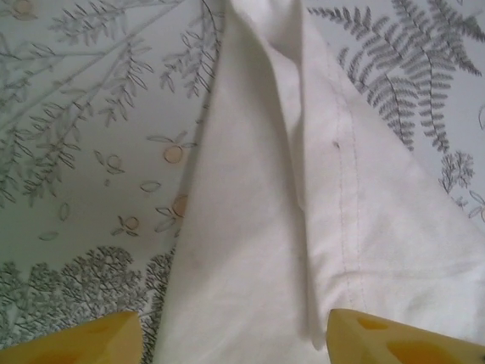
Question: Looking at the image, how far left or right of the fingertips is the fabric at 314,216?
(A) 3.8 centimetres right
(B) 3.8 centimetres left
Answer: (A) 3.8 centimetres right

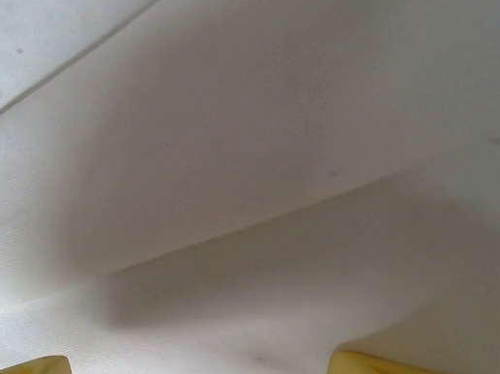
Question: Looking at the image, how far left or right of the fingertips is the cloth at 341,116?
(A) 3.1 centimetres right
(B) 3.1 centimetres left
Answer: (A) 3.1 centimetres right

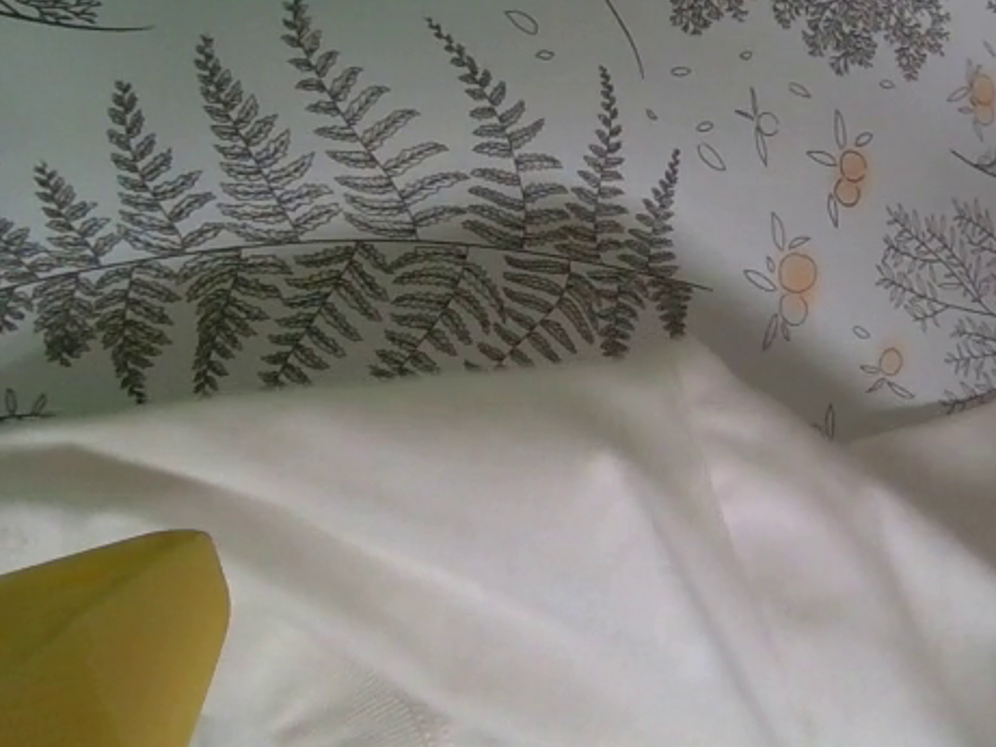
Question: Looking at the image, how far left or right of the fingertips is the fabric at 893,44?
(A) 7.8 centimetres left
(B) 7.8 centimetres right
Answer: (B) 7.8 centimetres right

